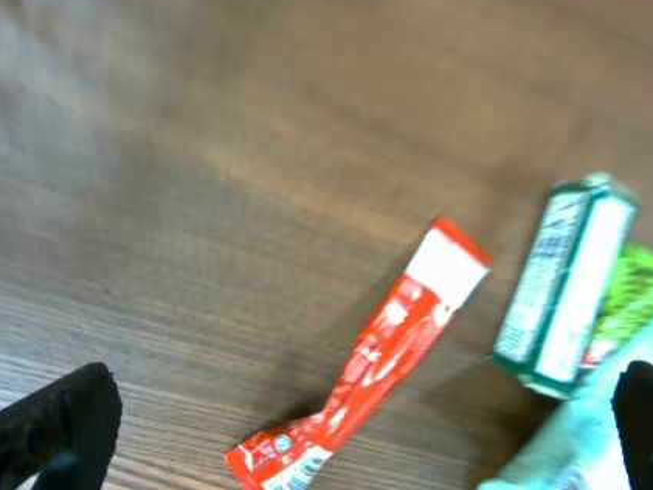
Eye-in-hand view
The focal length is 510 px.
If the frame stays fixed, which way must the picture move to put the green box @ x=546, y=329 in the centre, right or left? Left
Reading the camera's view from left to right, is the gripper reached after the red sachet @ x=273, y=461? Yes
